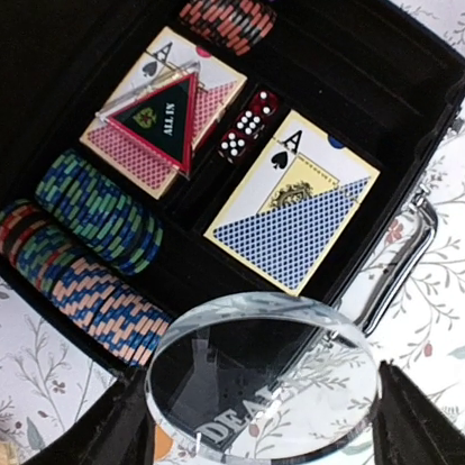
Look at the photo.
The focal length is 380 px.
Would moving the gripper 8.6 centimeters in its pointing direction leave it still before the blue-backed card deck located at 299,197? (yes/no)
yes
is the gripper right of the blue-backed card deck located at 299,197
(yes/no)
no
